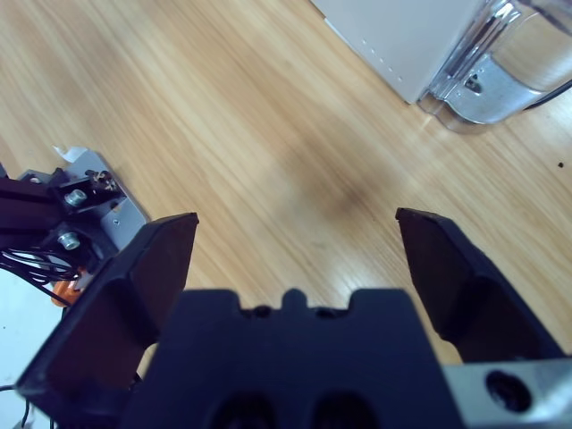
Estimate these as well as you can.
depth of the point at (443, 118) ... 242 mm
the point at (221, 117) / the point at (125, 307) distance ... 239 mm
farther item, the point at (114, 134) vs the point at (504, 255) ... the point at (114, 134)
